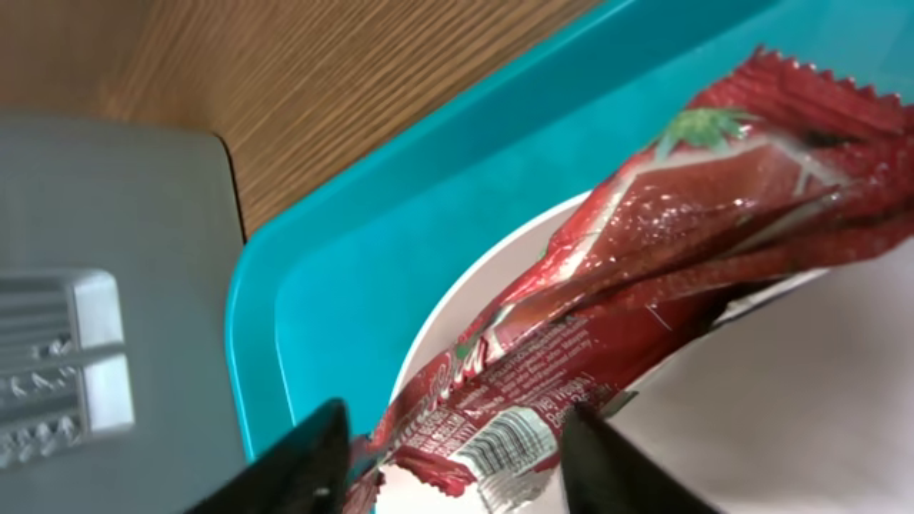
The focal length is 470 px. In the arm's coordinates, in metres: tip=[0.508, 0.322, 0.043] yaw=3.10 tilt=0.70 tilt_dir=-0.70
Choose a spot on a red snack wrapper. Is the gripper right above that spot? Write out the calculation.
Red snack wrapper: at (643, 287)
Going straight down, the gripper lands at: (451, 425)
Error right in the image ≈ 0.036 m
Error up in the image ≈ 0.031 m
Image right, in the arm's axes = (cos(yaw), sin(yaw)) = (cos(3.10), sin(3.10)) = (-0.999, 0.042)
Image up, in the arm's axes = (-sin(yaw), cos(yaw)) = (-0.042, -0.999)
Move = error right · image right + error up · image up = 0.036 · (-0.999, 0.042) + 0.031 · (-0.042, -0.999) = (-0.037, -0.029) m
Target = tip + move = (0.508, 0.322) + (-0.037, -0.029) = (0.471, 0.293) m
Distance to move = √((-0.037)² + (-0.029)²) = 0.047 m
Lined up (within 0.02 m)? 0.047 ≥ 0.02, so no
